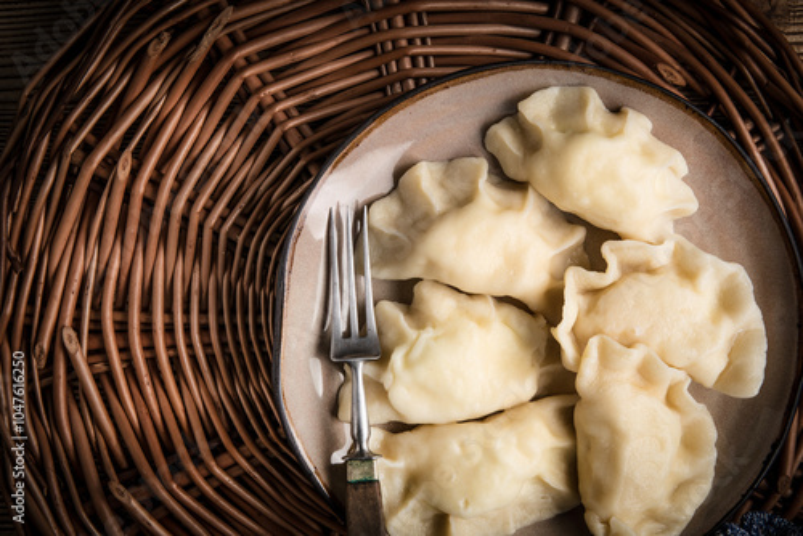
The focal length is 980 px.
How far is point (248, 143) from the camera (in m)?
0.422
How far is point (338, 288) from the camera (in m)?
0.400
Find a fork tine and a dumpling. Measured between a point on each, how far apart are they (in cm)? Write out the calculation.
Fork tine: at (334, 280), depth ≈ 40.0 cm
Dumpling: at (472, 233), depth ≈ 39.6 cm
Difference across the image ≈ 5.9 cm
Depth difference = 40.0 − 39.6 = 0.4 cm
Straight-line distance = √(difference across the image² + depth difference²) = √(5.9² + 0.4²) = 5.9 cm
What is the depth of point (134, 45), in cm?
40.9
